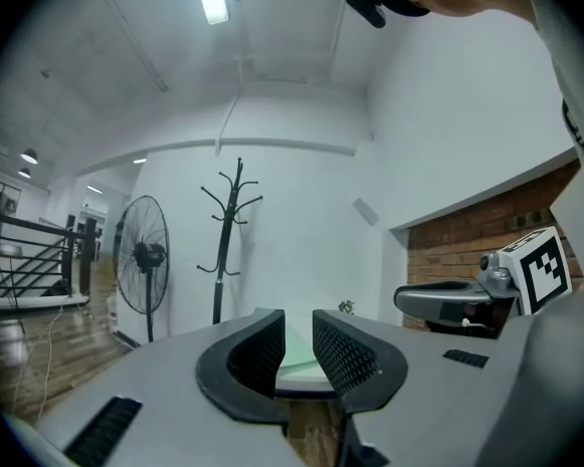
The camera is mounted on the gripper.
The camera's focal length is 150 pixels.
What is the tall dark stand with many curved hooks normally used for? It is normally used for hanging up coats, hats and bags.
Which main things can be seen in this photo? A gripper's two dark jaws, a pale green sheet, a standing fan, a coat rack, a dark railing, a brick wall and a device with a black-and-white square marker are in view.
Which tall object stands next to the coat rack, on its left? A standing fan
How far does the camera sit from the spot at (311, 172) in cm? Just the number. 122.4
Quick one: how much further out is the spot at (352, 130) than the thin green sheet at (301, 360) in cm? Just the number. 77.8
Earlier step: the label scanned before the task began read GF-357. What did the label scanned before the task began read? The label read GF-357.
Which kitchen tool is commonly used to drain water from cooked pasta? A colander
